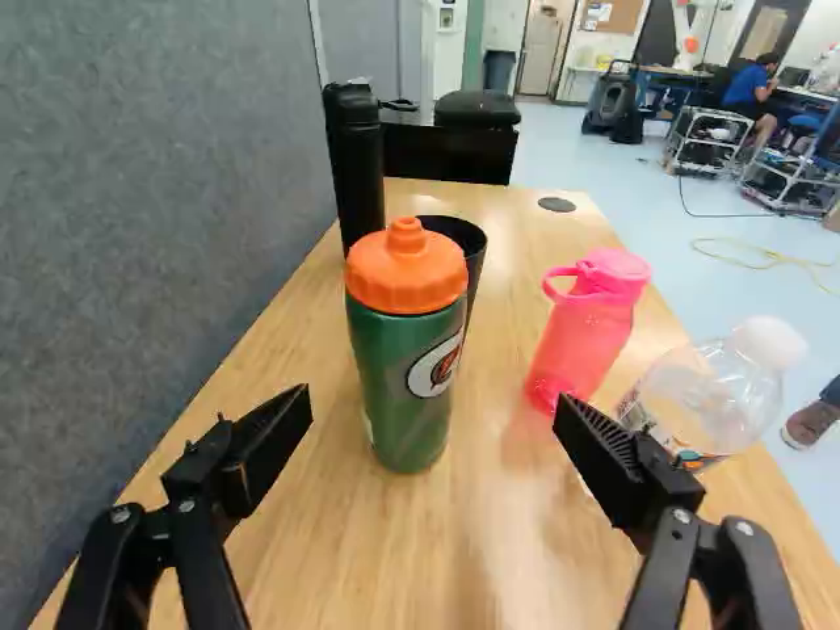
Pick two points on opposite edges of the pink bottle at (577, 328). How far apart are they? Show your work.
Real size ≈ 17.4 cm
Edges: (548, 415), (606, 247)
Apparent size = sqrt((606 - 548)^2 + (415 - 247)^2) = 178 px
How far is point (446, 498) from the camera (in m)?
0.273
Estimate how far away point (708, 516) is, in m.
0.264
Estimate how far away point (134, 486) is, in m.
0.267
